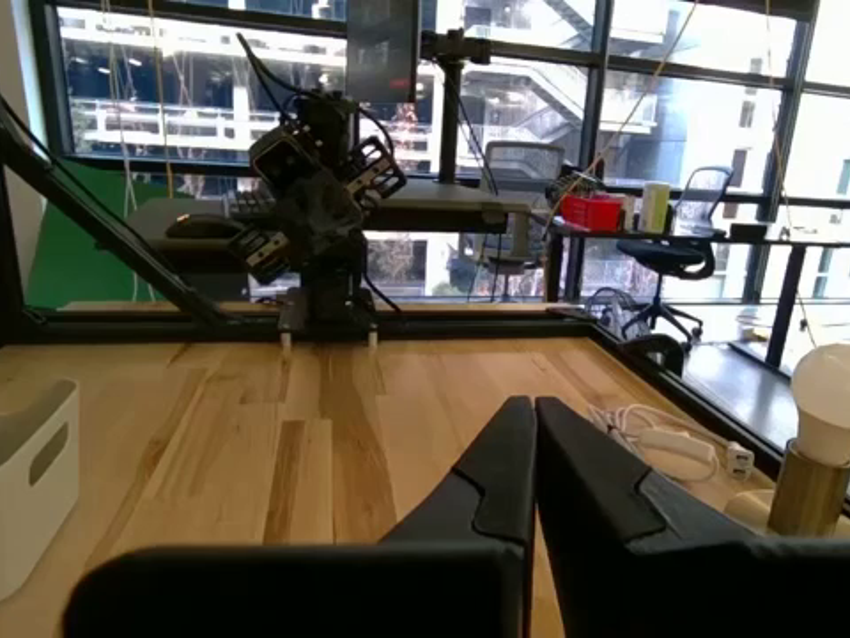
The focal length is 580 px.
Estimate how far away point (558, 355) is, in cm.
75.8
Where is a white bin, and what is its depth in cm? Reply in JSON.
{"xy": [4, 472], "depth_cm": 28.8}
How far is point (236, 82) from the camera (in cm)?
335.0
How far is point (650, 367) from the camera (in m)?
0.703
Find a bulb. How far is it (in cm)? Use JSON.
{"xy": [847, 390], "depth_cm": 33.9}
